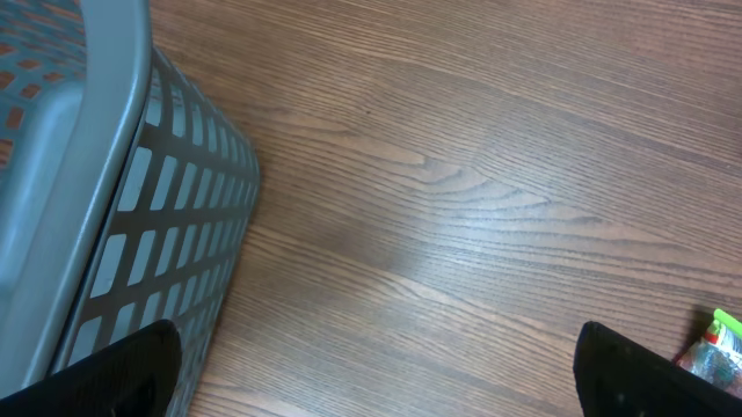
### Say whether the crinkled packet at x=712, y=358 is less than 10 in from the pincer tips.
no

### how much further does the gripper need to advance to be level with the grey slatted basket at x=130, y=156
6.1 cm

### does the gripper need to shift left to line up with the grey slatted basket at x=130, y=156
yes

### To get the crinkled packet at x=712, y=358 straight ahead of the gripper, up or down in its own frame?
down

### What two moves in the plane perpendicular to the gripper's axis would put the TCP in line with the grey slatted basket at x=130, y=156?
left by 8.8 cm, then up by 2.9 cm

